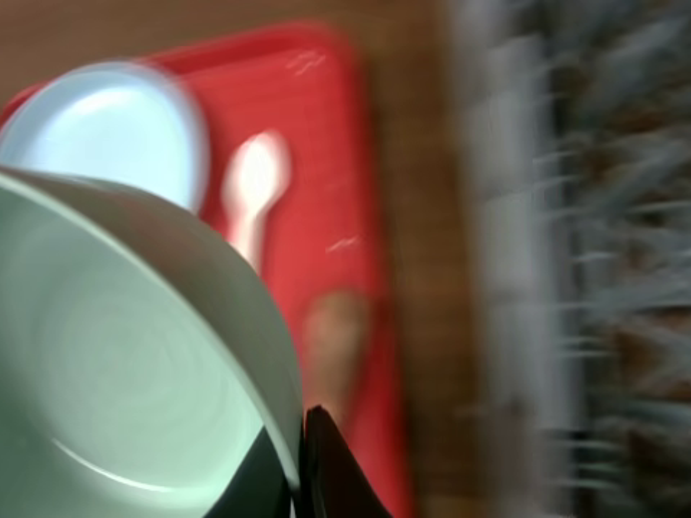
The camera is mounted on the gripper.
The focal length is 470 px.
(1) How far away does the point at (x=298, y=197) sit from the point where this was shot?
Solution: 31.0 centimeters
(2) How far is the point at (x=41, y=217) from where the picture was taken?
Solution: 10.5 centimeters
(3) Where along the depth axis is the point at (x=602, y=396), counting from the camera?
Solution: 25.7 centimeters
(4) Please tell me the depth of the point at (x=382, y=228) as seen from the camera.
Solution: 29.9 centimeters
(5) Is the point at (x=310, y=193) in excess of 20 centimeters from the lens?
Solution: yes
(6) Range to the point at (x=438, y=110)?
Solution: 31.3 centimeters
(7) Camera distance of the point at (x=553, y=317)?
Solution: 27.0 centimeters
